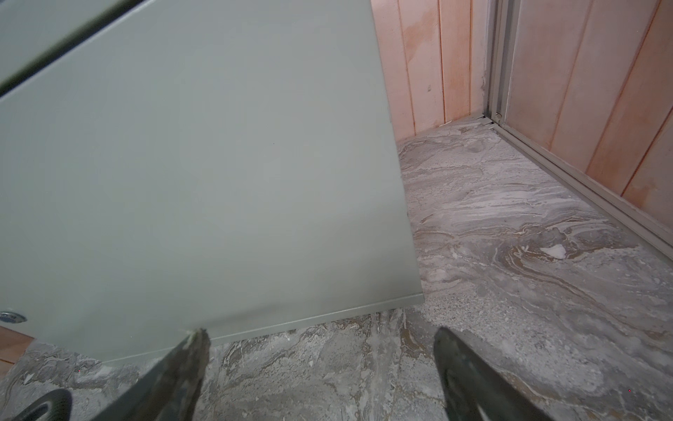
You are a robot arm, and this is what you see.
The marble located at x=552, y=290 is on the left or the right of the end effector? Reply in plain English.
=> I'd say right.
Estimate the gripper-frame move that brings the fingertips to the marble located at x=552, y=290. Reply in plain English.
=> Go 25.0 cm right, 10.0 cm down and 12.0 cm forward.
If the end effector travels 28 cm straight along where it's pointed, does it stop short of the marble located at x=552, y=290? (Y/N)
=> N
